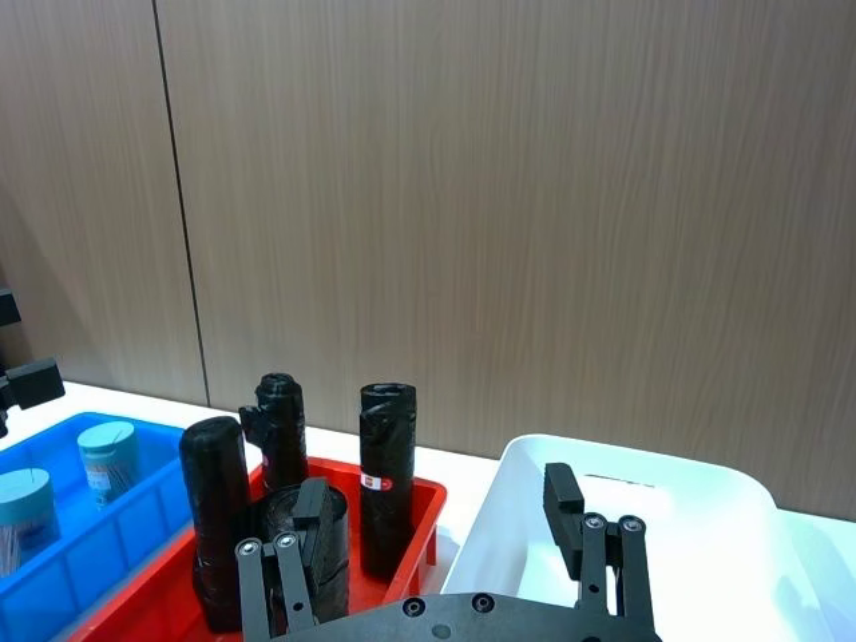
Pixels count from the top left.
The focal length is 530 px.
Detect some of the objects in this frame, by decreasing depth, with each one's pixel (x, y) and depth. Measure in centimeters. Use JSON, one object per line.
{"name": "black cylindrical bottle", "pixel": [276, 425], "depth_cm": 44.0}
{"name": "white plastic bin", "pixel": [722, 563], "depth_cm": 41.4}
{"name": "blue plastic bin", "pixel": [94, 551], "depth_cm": 41.2}
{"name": "black cylindrical bottle", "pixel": [388, 411], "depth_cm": 41.0}
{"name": "red plastic bin", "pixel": [161, 602], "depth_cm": 36.6}
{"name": "black cylindrical bottle", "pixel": [211, 452], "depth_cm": 35.1}

